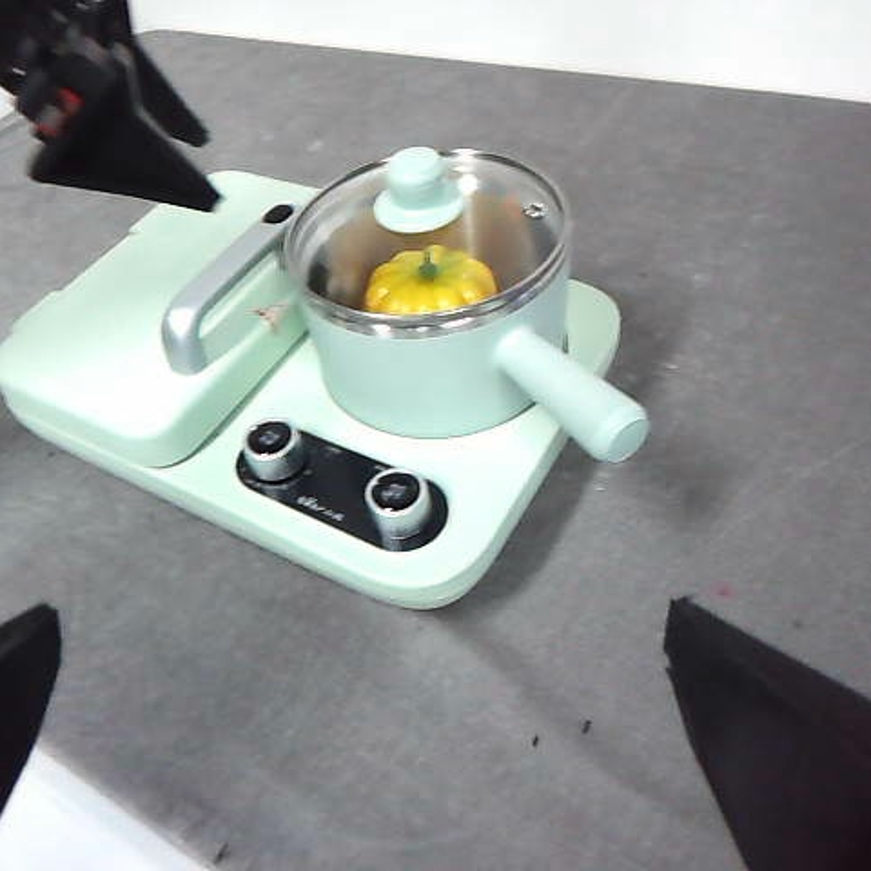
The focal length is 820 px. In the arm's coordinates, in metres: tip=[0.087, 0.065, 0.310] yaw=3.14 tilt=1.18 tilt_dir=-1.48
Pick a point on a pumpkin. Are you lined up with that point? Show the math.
Pumpkin: at (432, 280)
Where the gripper would land, going straight down: below the picture
Offset right in the picture ~ 0.006 m
Offset up in the picture ~ 0.348 m
Picture right, in the arm's axes = (cos(yaw), sin(yaw)) = (cos(3.14), sin(3.14)) = (-1.000, 0.002)
Picture up, in the arm's axes = (-sin(yaw), cos(yaw)) = (-0.002, -1.000)
Move = offset right * picture right + offset up * picture up = 0.006 * (-1.000, 0.002) + 0.348 * (-0.002, -1.000) = (-0.007, -0.348) m
New position = tip + move = (0.087, 0.065) + (-0.007, -0.348) = (0.080, -0.283) m
Length of the move = sqrt((-0.007)**2 + (-0.348)**2) = 0.348 m
Lined up (within 0.02 m)? 0.348 >= 0.02, so no
